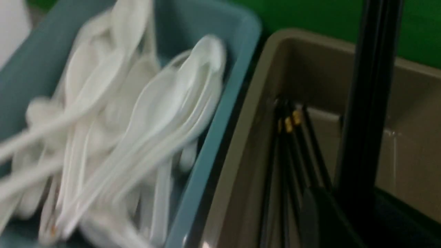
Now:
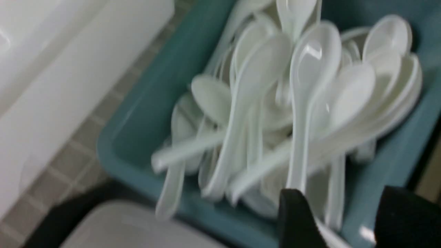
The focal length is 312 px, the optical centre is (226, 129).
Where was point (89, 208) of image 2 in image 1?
out of view
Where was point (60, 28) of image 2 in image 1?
out of view
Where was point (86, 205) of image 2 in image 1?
out of view
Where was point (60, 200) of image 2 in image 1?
out of view
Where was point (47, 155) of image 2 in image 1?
out of view
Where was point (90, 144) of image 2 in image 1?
out of view
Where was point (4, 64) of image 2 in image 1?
out of view
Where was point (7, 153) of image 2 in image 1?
out of view
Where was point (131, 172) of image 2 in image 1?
out of view
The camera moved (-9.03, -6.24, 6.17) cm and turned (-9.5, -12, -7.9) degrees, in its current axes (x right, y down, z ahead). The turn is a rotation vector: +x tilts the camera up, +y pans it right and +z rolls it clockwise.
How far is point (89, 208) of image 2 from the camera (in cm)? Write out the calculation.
Same point in image 1: out of view, so can't triangulate
Depth ≈ 31.3 cm
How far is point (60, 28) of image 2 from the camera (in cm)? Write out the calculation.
Same point in image 1: out of view, so can't triangulate
Depth ≈ 23.6 cm
